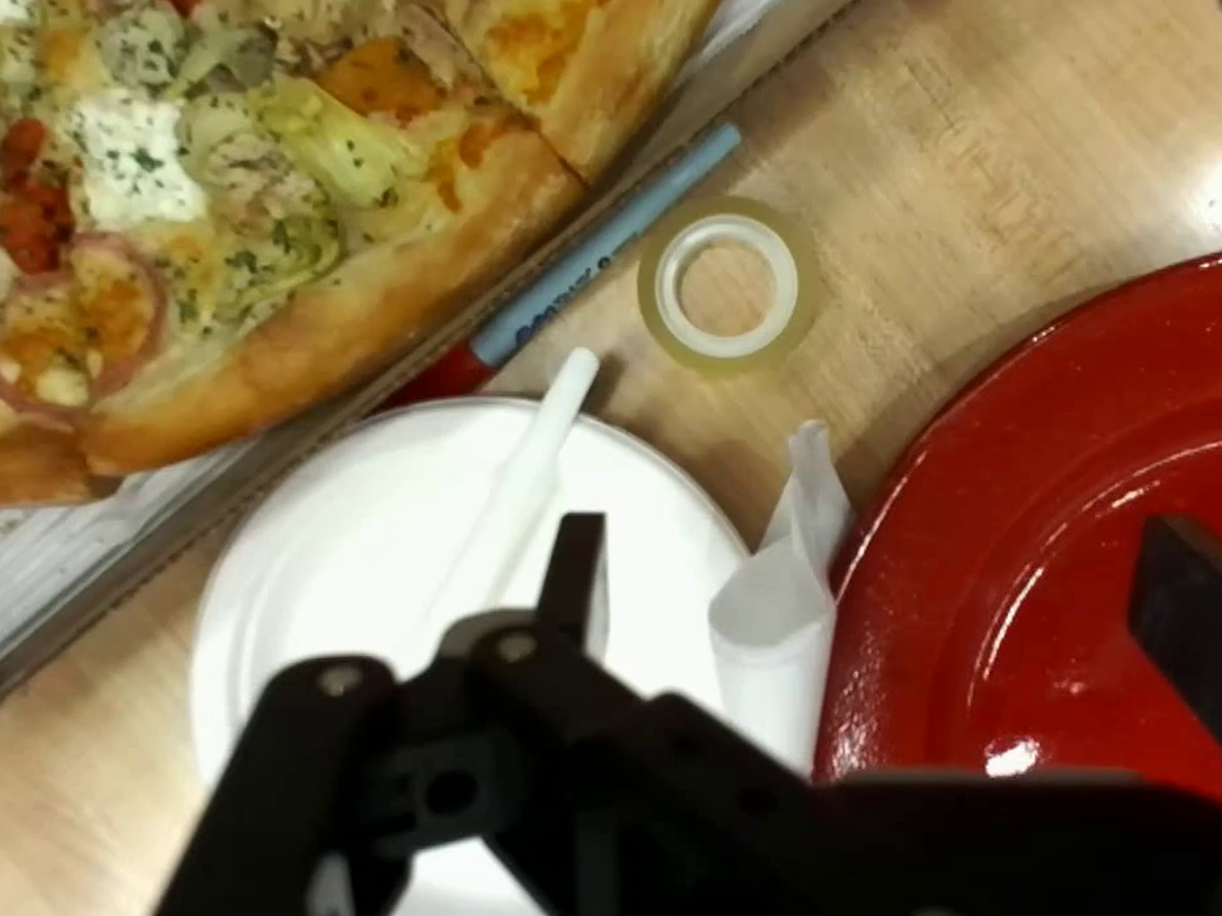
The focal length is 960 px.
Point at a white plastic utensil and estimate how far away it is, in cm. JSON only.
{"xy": [523, 488], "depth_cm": 25.0}
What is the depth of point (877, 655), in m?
0.244
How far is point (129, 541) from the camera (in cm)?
26.6
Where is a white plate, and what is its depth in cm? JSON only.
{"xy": [343, 534], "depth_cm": 25.7}
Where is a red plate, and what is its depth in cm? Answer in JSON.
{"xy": [906, 600], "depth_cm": 24.3}
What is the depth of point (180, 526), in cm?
25.6
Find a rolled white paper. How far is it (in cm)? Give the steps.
Pixel: (776, 680)
Opposite edges: (722, 585), (835, 601)
Apparent size = √((835 - 722)² + (601 - 585)²) = 114 px
Actual size ≈ 2.5 cm
Distance from the camera = focal length × actual size / apparent size = 960 × 2.5 / 114 = 21.1 cm
